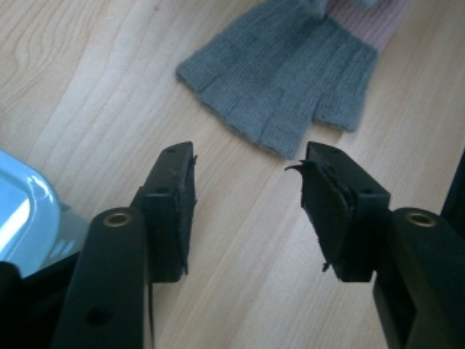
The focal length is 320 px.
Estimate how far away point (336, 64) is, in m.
0.22
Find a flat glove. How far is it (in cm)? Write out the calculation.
Pixel: (284, 80)
Edge pixels: (179, 79), (368, 79)
Span in the image = 368 - 179 = 189 px
True span ~ 12.7 cm
Depth = focal length * true span / span in the image = 320 * 12.7 / 189 = 21.5 cm
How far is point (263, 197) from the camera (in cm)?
19.2
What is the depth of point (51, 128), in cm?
18.2
